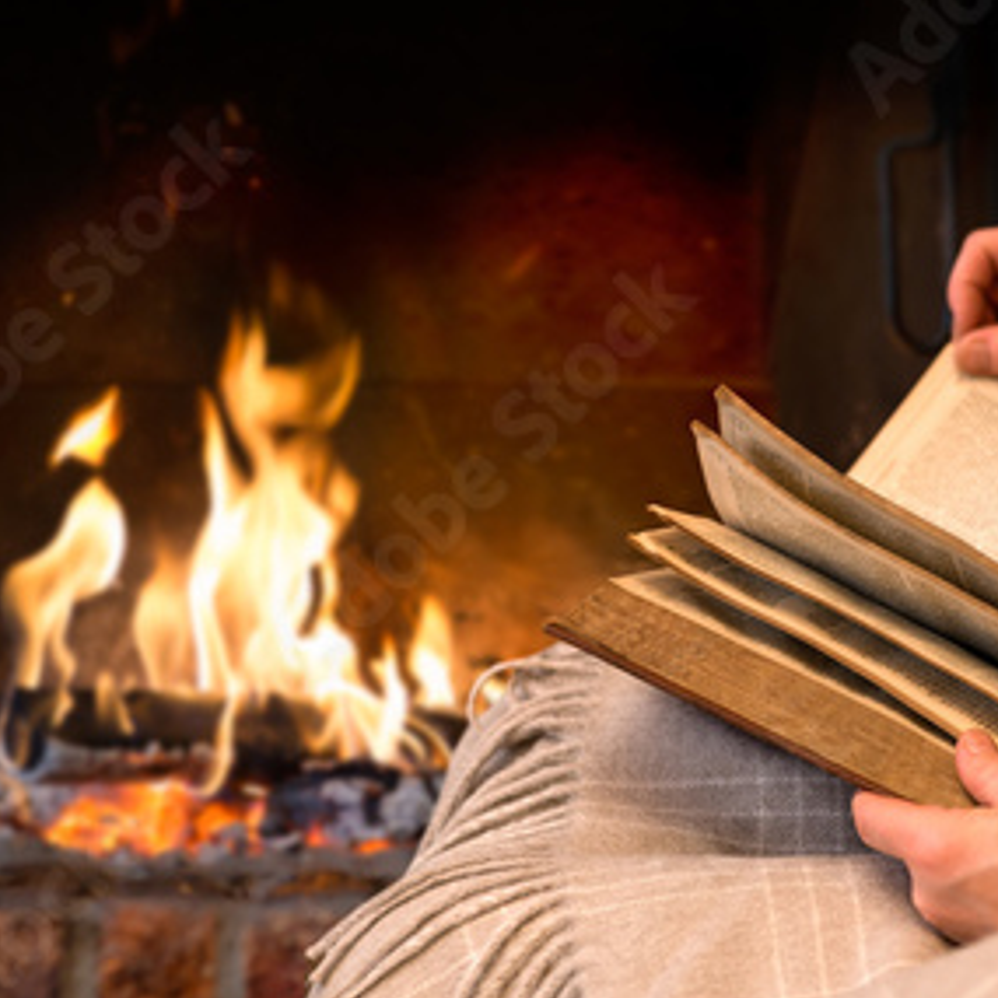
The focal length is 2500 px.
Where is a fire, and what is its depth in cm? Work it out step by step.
Position in the image: (239, 583)
Edges: (225, 779), (232, 323)
Size in the image = sqrt((232 - 225)^2 + (779 - 323)^2) = 456 px
Physical size ≈ 30.7 cm
Depth = focal length * physical size / size in the image = 2500 * 30.7 / 456 = 168.3 cm
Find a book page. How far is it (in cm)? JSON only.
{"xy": [908, 663], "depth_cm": 100.2}
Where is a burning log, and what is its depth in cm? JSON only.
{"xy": [176, 733], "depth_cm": 162.9}
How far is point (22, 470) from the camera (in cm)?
167.8
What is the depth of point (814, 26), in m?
1.62
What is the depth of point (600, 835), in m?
1.02
